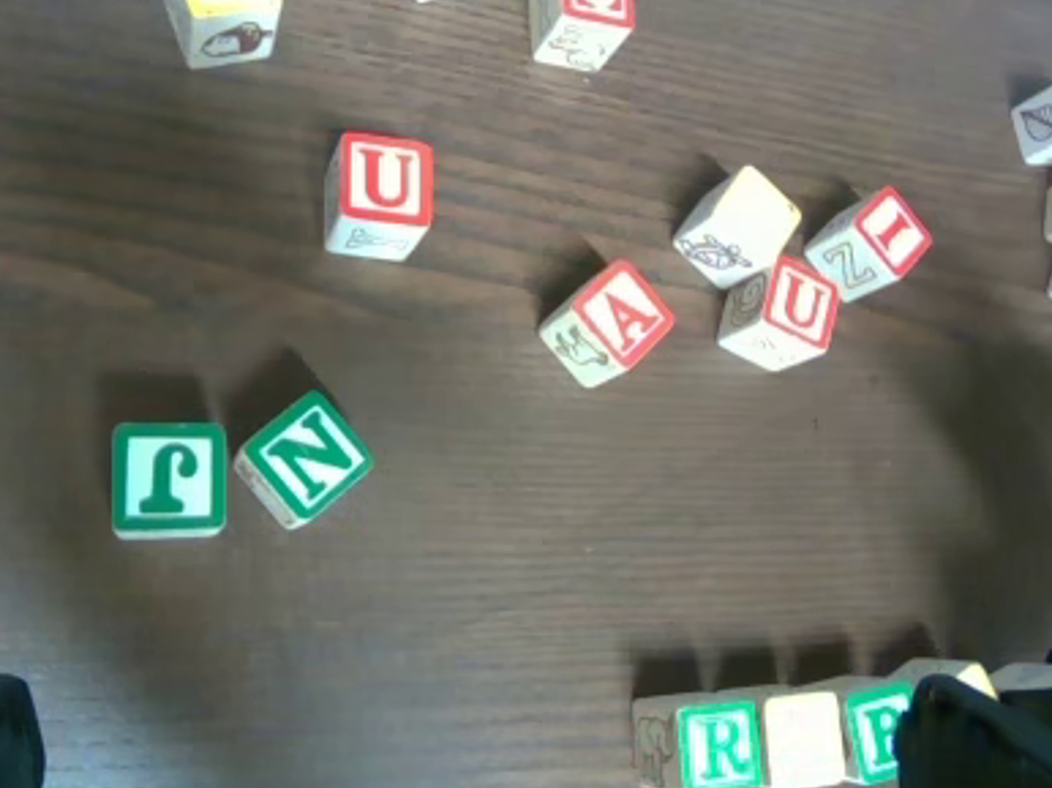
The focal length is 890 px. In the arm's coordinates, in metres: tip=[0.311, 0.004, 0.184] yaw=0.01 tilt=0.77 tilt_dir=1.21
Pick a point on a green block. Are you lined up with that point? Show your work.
Green block: pixel (167, 456)
Spot straight below the gripper: (250, 669)
Gap right in the image ≈ -0.030 m
Gap up in the image ≈ 0.058 m
Image right, in the arm's axes = (cos(yaw), sin(yaw)) = (cos(0.01), sin(0.01)) = (1.000, 0.010)
Image up, in the arm's axes = (-sin(yaw), cos(yaw)) = (-0.010, 1.000)
Move = gap right * image right + gap up * image up = -0.030 * (1.000, 0.010) + 0.058 * (-0.010, 1.000) = (-0.031, 0.058) m
New position = tip + move = (0.311, 0.004) + (-0.031, 0.058) = (0.280, 0.062) m
Distance to move = sqrt((-0.031)^2 + 0.058^2) = 0.066 m
Lined up (within 0.02 m)? 0.066 >= 0.02, so no
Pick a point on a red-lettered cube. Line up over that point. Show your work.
Red-lettered cube: pixel (380, 186)
Spot straight below the gripper: (250, 669)
Gap right in the image ≈ 0.028 m
Gap up in the image ≈ 0.151 m
Image right, in the arm's axes = (cos(yaw), sin(yaw)) = (cos(0.01), sin(0.01)) = (1.000, 0.010)
Image up, in the arm's axes = (-sin(yaw), cos(yaw)) = (-0.010, 1.000)
Move = gap right * image right + gap up * image up = 0.028 * (1.000, 0.010) + 0.151 * (-0.010, 1.000) = (0.026, 0.151) m
New position = tip + move = (0.311, 0.004) + (0.026, 0.151) = (0.337, 0.155) m
Distance to move = sqrt(0.026^2 + 0.151^2) = 0.153 m
Already lined up (within 0.02 m)? 0.153 >= 0.02, so no
